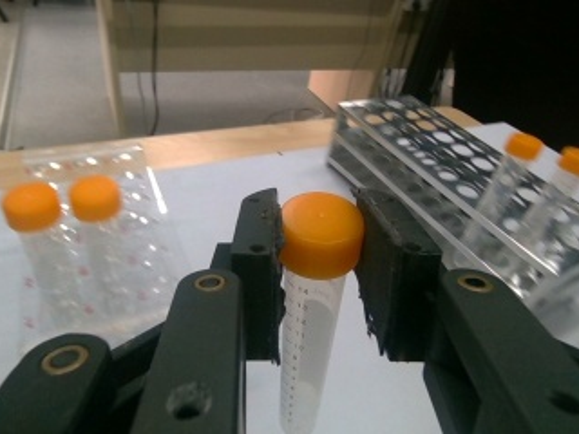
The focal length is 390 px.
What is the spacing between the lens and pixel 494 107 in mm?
1317

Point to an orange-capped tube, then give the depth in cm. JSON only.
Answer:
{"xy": [310, 306], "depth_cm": 10.3}

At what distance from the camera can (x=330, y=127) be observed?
56.1cm

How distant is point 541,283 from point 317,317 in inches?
8.48

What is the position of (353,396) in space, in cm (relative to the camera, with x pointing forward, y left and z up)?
(24.1, -3.9, -11.0)

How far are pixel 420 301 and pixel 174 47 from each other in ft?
5.01

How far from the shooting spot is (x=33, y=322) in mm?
167

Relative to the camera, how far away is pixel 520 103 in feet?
4.02

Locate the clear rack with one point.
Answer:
(96, 263)

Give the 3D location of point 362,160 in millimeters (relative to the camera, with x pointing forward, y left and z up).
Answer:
(384, -71, 55)

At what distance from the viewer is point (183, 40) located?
139.9cm

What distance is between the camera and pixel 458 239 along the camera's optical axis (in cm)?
30.8

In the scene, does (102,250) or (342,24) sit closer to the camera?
(102,250)

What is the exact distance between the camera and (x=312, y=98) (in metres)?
2.25

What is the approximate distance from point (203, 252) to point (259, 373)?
0.11 metres

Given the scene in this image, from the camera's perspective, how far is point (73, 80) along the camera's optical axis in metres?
2.05

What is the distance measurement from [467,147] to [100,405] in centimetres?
37.5

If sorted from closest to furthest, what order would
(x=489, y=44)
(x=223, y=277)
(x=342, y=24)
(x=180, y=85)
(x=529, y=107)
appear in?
(x=223, y=277)
(x=529, y=107)
(x=489, y=44)
(x=342, y=24)
(x=180, y=85)

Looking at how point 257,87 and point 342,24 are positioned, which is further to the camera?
point 257,87
